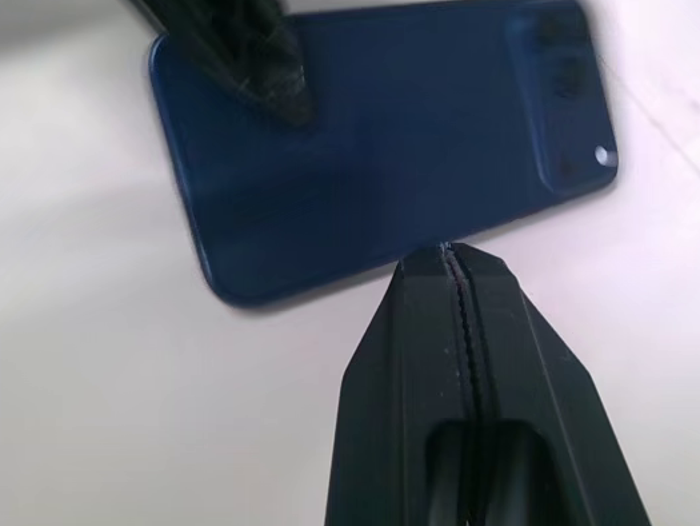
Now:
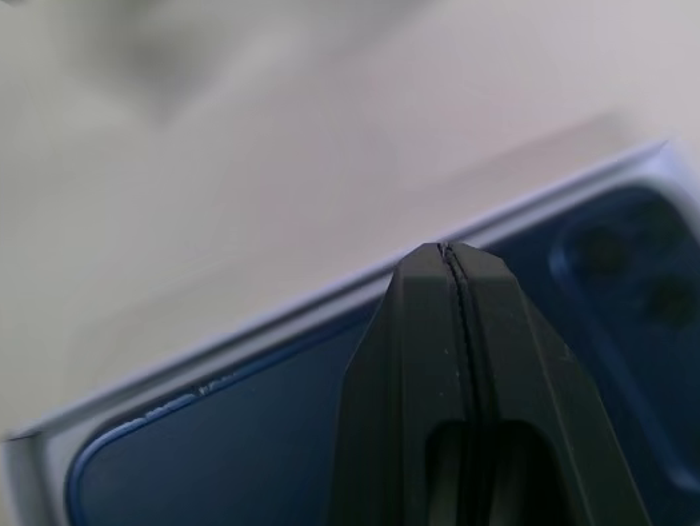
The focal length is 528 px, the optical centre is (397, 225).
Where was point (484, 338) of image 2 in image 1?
on the gripper
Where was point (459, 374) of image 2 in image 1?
on the gripper
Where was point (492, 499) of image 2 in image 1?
on the gripper
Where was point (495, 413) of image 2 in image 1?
on the gripper
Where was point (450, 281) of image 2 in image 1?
on the gripper
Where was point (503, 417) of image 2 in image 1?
on the gripper
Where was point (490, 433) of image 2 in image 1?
on the gripper
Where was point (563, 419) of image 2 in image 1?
on the gripper
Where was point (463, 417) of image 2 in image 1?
on the gripper
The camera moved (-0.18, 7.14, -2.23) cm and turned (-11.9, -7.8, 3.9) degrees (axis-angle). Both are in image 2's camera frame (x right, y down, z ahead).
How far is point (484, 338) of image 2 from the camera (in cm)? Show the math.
In image 1: it moves with the camera, so can't triangulate
Depth by eye ≈ 6.7 cm
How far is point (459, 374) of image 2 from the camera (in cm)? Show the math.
In image 1: it moves with the camera, so can't triangulate
Depth by eye ≈ 6.4 cm
